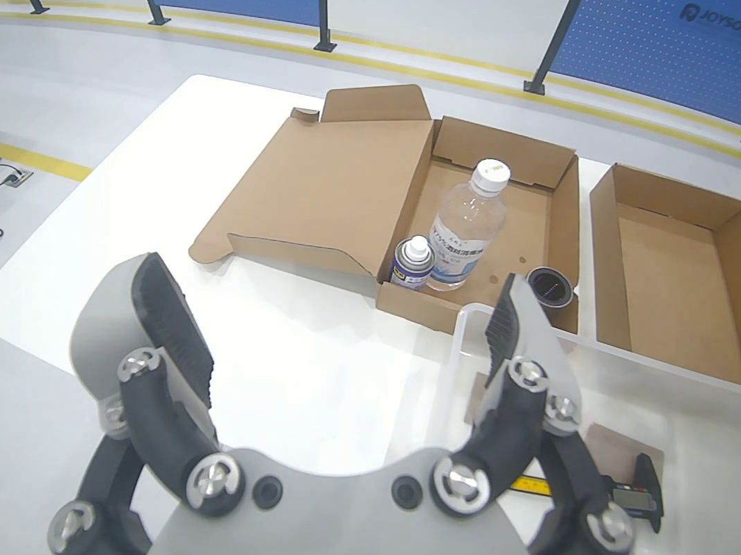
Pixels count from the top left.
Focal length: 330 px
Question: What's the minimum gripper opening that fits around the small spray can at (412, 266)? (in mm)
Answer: Around 41 mm across.

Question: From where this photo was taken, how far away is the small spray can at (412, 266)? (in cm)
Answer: I'd say 34.3 cm.

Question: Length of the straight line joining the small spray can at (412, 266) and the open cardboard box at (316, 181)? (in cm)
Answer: Somewhere around 22.4 cm.

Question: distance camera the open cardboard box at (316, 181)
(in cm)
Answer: About 49.6 cm.

